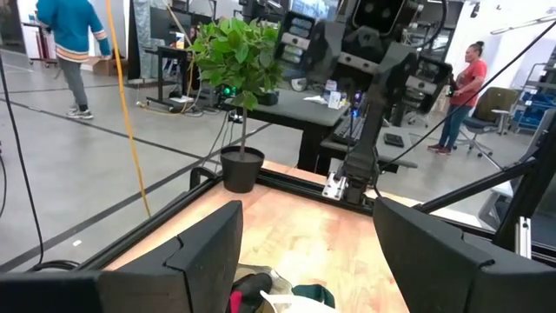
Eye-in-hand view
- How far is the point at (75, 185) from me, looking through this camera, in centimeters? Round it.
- 225 centimeters
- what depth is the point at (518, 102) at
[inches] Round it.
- 181 inches
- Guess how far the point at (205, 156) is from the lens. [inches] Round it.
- 127 inches
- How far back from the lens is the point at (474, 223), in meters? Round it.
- 0.78 meters
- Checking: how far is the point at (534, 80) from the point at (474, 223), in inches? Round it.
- 208 inches
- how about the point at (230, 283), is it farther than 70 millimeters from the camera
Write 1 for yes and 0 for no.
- 1
